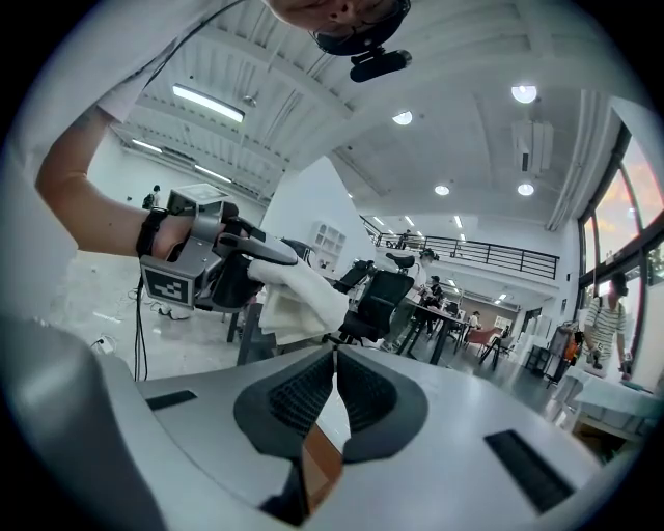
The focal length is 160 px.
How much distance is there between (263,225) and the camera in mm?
2917

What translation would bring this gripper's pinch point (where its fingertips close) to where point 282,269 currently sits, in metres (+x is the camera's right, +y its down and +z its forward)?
(-0.055, -0.049, 0.081)

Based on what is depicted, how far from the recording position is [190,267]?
12.3cm

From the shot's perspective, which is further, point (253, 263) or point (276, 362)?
point (253, 263)

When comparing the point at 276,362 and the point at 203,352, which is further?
the point at 203,352

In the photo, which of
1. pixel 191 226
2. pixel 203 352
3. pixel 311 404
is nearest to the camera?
pixel 311 404

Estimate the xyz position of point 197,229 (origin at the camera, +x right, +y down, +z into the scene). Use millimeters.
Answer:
(-150, -40, 138)

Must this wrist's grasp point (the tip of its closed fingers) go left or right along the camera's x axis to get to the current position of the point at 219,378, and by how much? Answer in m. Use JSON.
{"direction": "left", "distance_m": 0.046}

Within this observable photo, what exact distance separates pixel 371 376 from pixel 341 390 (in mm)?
42

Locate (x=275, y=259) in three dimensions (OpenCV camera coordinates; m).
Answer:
(-0.074, -0.008, 0.194)

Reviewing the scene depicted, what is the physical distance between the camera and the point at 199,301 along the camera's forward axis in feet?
0.51

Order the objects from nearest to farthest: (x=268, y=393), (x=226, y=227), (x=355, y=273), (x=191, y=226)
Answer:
(x=268, y=393) → (x=191, y=226) → (x=226, y=227) → (x=355, y=273)

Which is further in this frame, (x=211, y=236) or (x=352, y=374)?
(x=211, y=236)

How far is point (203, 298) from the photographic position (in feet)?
0.52

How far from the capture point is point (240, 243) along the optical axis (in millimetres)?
178

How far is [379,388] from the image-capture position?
0.07 m

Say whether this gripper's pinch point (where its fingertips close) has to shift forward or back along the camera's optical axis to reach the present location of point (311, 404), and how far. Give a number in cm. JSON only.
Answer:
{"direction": "back", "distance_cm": 3.2}

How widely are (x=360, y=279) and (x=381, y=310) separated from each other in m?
0.51

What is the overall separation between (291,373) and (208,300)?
16.6 centimetres

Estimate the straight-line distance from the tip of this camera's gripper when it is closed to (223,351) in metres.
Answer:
1.60

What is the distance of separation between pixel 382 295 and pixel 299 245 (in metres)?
1.66

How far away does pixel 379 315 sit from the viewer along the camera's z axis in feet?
4.89

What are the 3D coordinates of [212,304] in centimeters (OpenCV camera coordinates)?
(-15.5, 4.9, 16.7)

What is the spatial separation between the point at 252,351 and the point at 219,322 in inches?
29.05

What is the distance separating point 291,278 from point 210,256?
0.10 metres

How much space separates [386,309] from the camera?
1.46m

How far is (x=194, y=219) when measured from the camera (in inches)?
5.29
